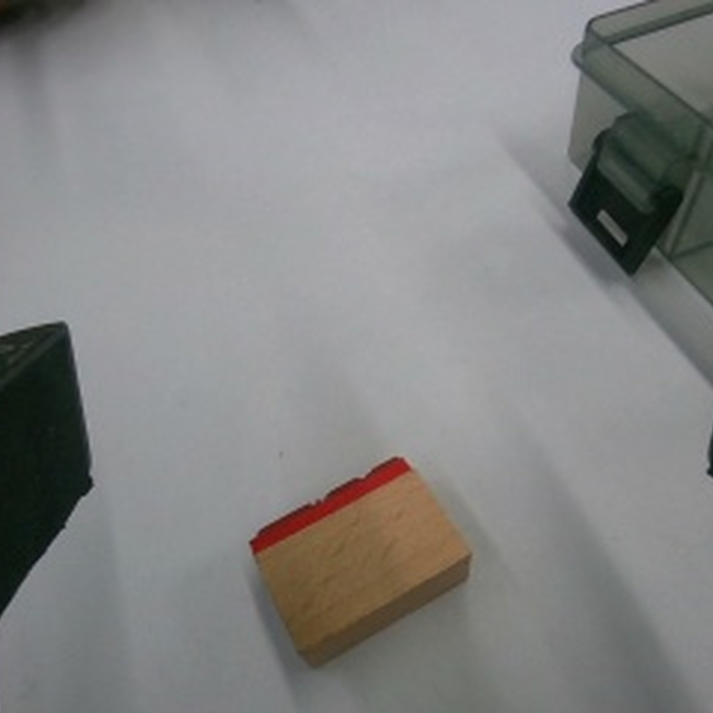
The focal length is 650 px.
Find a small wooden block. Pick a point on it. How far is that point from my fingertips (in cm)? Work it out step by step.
Where the fingertips would meet: at (403, 393), depth ≈ 11.2 cm
Small wooden block: at (363, 557), depth ≈ 11.6 cm
Forward = object depth - fingertip depth = 11.6 - 11.2 = 0.4 cm
Right of the fingertips ≈ -0.7 cm
Down from the fingertips ≈ 3.0 cm
Distance = √(forward² + right² + down²) = √(0.4² + (-0.7)² + 3.0²) = 3.1 cm
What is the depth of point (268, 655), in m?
0.123
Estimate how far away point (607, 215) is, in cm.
16.4
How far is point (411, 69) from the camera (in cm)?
23.0
